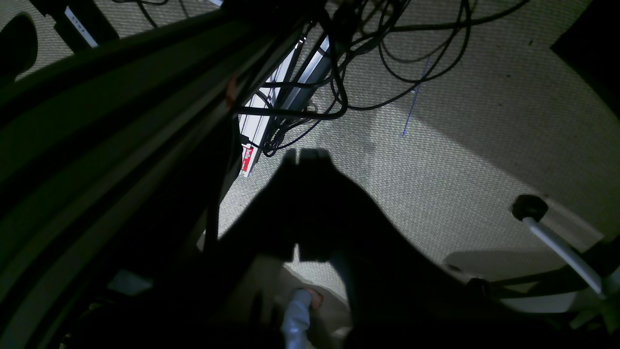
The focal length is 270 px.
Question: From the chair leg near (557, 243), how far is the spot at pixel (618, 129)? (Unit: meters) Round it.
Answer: 0.28

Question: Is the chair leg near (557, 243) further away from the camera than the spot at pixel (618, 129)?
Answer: yes

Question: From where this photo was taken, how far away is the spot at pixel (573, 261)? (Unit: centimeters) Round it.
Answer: 60

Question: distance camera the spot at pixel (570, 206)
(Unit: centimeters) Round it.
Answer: 68

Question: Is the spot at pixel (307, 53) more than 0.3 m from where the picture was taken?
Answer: yes

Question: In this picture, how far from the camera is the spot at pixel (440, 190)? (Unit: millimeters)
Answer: 711

